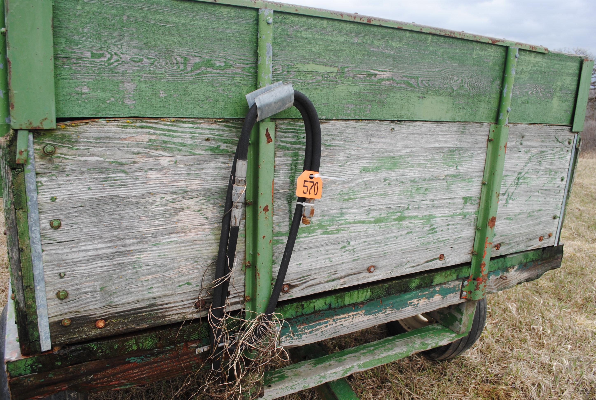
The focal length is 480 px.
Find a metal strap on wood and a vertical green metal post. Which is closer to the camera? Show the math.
Metal strap on wood: pixel (491, 185), depth ≈ 147.8 cm
Vertical green metal post: pixel (261, 182), depth ≈ 110.1 cm
Depths: 110.1 < 147.8
Closer: vertical green metal post
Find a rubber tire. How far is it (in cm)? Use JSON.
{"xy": [458, 343], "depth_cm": 185.9}
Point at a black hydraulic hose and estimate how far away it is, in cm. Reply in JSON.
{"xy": [233, 231], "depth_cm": 105.6}
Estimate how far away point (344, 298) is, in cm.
135.2
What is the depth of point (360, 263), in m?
1.340
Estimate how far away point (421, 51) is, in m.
1.277
